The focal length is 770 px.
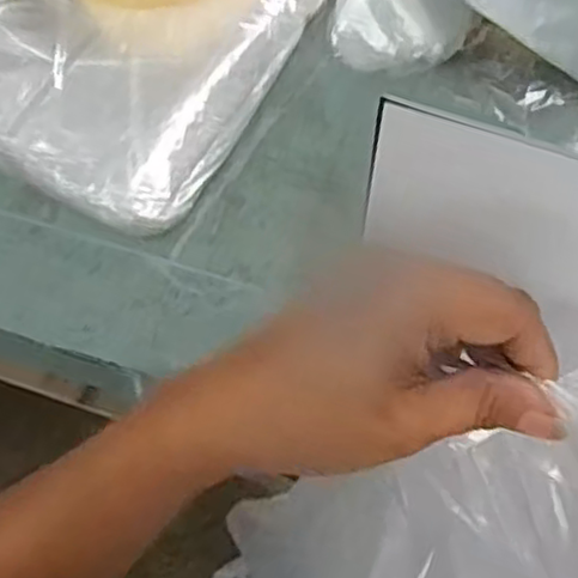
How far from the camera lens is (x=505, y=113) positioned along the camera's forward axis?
1.498ft

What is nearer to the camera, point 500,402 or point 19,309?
point 500,402

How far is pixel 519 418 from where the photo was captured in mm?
250

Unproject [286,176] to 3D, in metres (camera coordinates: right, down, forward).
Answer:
(0.000, -0.070, 0.477)

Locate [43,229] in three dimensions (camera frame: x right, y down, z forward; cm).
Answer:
(-14.7, -3.9, 50.1)

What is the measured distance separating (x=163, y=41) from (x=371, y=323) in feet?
1.088

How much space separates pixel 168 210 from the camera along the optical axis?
1.531ft

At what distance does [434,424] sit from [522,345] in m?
0.037

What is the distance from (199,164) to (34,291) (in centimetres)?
12.5

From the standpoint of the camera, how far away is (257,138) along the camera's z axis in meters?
0.489

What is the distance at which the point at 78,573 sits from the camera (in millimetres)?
301

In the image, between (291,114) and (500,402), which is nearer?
(500,402)

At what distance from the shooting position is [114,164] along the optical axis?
0.460 m

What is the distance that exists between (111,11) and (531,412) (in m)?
0.392

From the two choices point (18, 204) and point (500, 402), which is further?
point (18, 204)

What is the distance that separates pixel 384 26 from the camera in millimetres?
484

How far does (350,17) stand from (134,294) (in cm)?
22.2

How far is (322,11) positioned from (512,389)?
34.0 cm

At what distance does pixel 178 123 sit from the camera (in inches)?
18.53

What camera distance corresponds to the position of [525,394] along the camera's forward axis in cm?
24.8

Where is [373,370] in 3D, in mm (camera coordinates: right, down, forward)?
(26, 23, 229)
